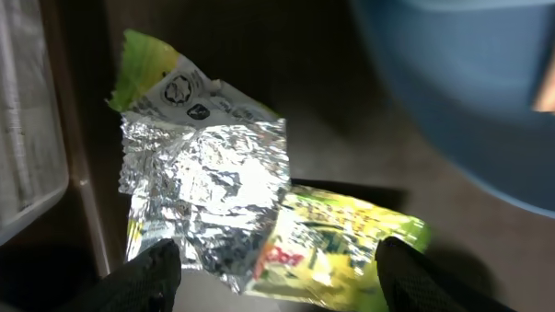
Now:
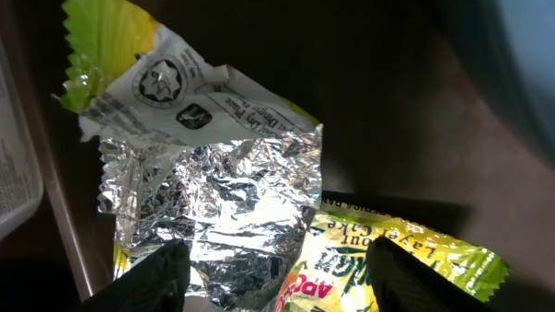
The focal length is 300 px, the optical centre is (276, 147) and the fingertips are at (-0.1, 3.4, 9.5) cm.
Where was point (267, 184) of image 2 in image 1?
[248, 169]
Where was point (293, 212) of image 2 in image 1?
[270, 195]
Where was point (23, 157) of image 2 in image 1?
[57, 153]
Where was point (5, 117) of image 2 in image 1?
[48, 120]
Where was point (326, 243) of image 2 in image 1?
[295, 219]
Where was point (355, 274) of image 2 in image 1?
[321, 245]
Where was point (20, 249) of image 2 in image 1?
[47, 233]
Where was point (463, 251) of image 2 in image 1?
[401, 222]
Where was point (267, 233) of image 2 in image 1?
[249, 213]
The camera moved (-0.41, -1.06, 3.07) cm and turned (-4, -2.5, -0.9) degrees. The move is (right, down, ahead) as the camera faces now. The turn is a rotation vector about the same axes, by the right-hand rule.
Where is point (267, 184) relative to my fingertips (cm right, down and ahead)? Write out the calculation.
Match in image 1: (248, 169)
Lens distortion: small
Corrected for the turn = (248, 169) rotated by (4, 2.5, 0.9) degrees = (261, 148)
Disparity in y = 148 − 184 = -36 px
Pixels from centre = 148 − 147 = 1 px
Depth = (focal length × move down − pixels from centre × move ahead) ÷ disparity = (300 × (-1.06) − 1 × 3.07) ÷ (-36) = (-318 − 3.07) ÷ (-36) = -321.07 ÷ (-36) = 8.9 cm
Right of the camera = (x − centre x) × depth ÷ focal length = (267 − 276) × 8.9 ÷ 300 = -0.3 cm
Down from the camera = (y − centre y) × depth ÷ focal length = (184 − 147) × 8.9 ÷ 300 = 1.1 cm
From the fingertips = (right, down, depth) − fingertips = (-0.3, 1.1, 8.9) − (-0.1, 3.4, 9.5) = (-0.2, -2.3, -0.6) cm
Between the fingers? no
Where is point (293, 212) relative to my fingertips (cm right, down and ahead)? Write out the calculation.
Match in image 1: (270, 195)
Lens distortion: small
Corrected for the turn = (270, 195) rotated by (4, 2.5, 0.9) degrees = (283, 174)
Disparity in y = 174 − 212 = -38 px
Pixels from centre = 174 − 147 = 27 px
Depth = (focal length × move down − pixels from centre × move ahead) ÷ disparity = (300 × (-1.06) − 27 × 3.07) ÷ (-38) = (-318 − 82.89) ÷ (-38) = -400.89 ÷ (-38) = 10.5 cm
Right of the camera = (x − centre x) × depth ÷ focal length = (293 − 276) × 10.5 ÷ 300 = 0.6 cm
Down from the camera = (y − centre y) × depth ÷ focal length = (212 − 147) × 10.5 ÷ 300 = 2.3 cm
From the fingertips = (right, down, depth) − fingertips = (0.6, 2.3, 10.5) − (-0.1, 3.4, 9.5) = (0.7, -1.1, 1.0) cm
Between the fingers? maybe
